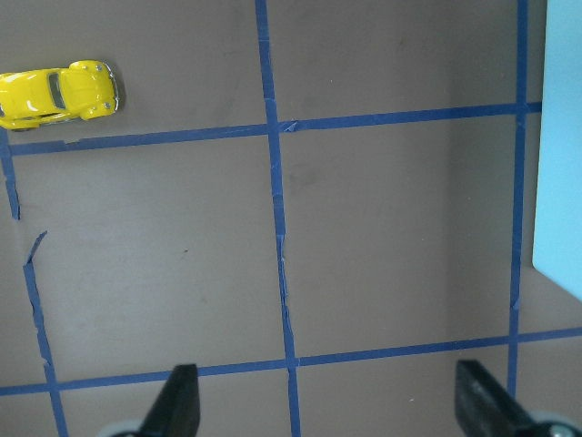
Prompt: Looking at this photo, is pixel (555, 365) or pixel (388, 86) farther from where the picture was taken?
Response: pixel (555, 365)

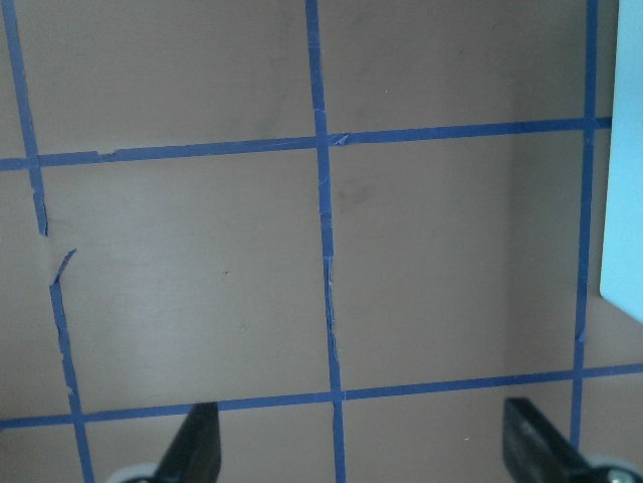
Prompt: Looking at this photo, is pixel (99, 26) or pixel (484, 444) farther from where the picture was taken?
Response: pixel (484, 444)

